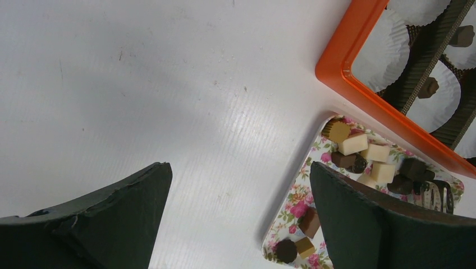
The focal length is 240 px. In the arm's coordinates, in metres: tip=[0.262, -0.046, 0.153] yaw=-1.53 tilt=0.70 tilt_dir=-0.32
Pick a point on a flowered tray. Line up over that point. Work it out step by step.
Flowered tray: at (284, 230)
Spot straight below the gripper: (206, 125)
Gap right in the picture ≈ 0.102 m
Gap up in the picture ≈ -0.148 m
Picture right, in the arm's axes = (cos(yaw), sin(yaw)) = (cos(-1.53), sin(-1.53)) = (0.041, -0.999)
Picture up, in the arm's axes = (-sin(yaw), cos(yaw)) = (0.999, 0.041)
Move = gap right · picture right + gap up · picture up = 0.102 · (0.041, -0.999) + (-0.148) · (0.999, 0.041) = (-0.144, -0.108) m
New position = tip + move = (0.262, -0.046) + (-0.144, -0.108) = (0.118, -0.154) m
Distance to move = √((-0.144)² + (-0.108)²) = 0.180 m
Already lined up (within 0.02 m)? 0.180 ≥ 0.02, so no
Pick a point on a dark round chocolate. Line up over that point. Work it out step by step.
Dark round chocolate: at (286, 249)
Spot straight below the gripper: (206, 125)
Gap right in the picture ≈ 0.100 m
Gap up in the picture ≈ -0.170 m
Picture right, in the arm's axes = (cos(yaw), sin(yaw)) = (cos(-1.53), sin(-1.53)) = (0.041, -0.999)
Picture up, in the arm's axes = (-sin(yaw), cos(yaw)) = (0.999, 0.041)
Move = gap right · picture right + gap up · picture up = 0.100 · (0.041, -0.999) + (-0.170) · (0.999, 0.041) = (-0.166, -0.107) m
New position = tip + move = (0.262, -0.046) + (-0.166, -0.107) = (0.096, -0.153) m
Distance to move = √((-0.166)² + (-0.107)²) = 0.197 m
Already lined up (within 0.02 m)? 0.197 ≥ 0.02, so no
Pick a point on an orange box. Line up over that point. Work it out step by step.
Orange box: at (436, 152)
Spot straight below the gripper: (206, 125)
Gap right in the picture ≈ 0.298 m
Gap up in the picture ≈ -0.041 m
Picture right, in the arm's axes = (cos(yaw), sin(yaw)) = (cos(-1.53), sin(-1.53)) = (0.041, -0.999)
Picture up, in the arm's axes = (-sin(yaw), cos(yaw)) = (0.999, 0.041)
Move = gap right · picture right + gap up · picture up = 0.298 · (0.041, -0.999) + (-0.041) · (0.999, 0.041) = (-0.029, -0.299) m
New position = tip + move = (0.262, -0.046) + (-0.029, -0.299) = (0.233, -0.345) m
Distance to move = √((-0.029)² + (-0.299)²) = 0.300 m
Already lined up (within 0.02 m)? 0.300 ≥ 0.02, so no
